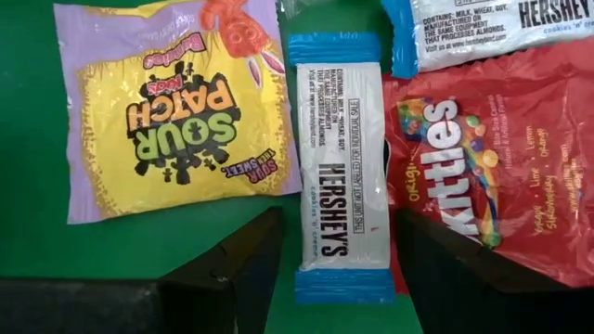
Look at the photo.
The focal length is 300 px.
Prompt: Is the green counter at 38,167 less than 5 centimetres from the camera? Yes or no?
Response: No

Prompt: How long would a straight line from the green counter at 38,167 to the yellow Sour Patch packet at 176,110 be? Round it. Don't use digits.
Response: Six centimetres

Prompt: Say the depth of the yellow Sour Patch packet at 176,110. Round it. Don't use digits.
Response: Ten centimetres

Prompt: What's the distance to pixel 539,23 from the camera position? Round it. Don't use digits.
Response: Ten centimetres

